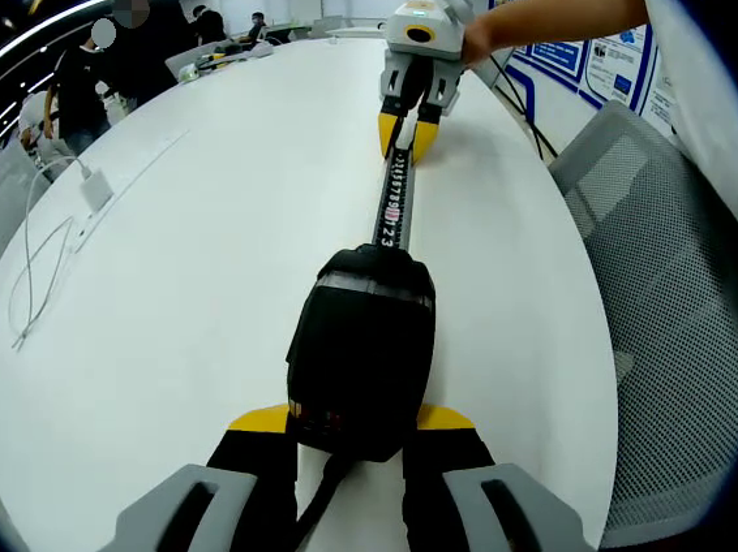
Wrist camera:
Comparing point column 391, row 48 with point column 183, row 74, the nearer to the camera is point column 391, row 48.
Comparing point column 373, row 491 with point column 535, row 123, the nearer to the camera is point column 373, row 491.
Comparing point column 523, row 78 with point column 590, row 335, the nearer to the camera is point column 590, row 335.
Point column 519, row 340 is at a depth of sixteen centimetres.
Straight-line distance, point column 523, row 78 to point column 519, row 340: three hundred thirty-two centimetres.
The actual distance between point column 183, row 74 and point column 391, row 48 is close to one hundred six centimetres.
